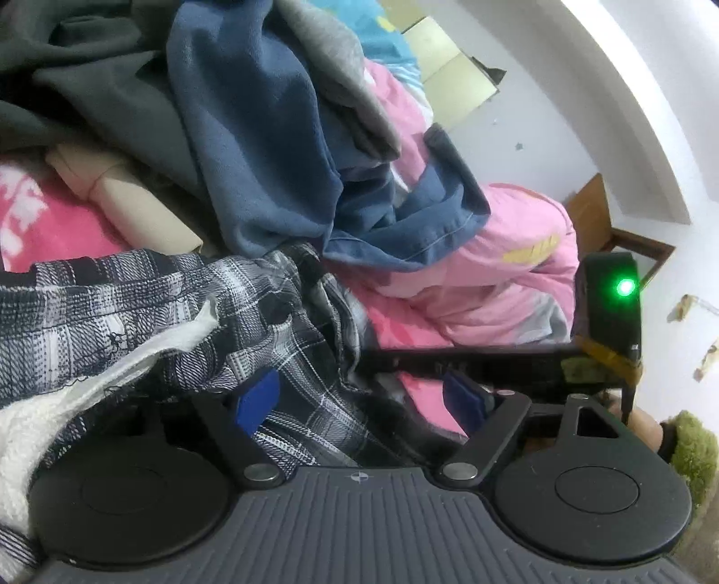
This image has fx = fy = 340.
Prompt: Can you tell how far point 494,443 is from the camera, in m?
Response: 0.071 m

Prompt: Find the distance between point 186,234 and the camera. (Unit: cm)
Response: 14.7 cm

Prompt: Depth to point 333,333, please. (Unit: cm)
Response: 20.6 cm

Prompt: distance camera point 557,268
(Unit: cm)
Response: 76.6 cm

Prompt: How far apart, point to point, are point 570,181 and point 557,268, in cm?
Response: 218.6 cm

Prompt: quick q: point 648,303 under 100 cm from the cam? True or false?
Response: false

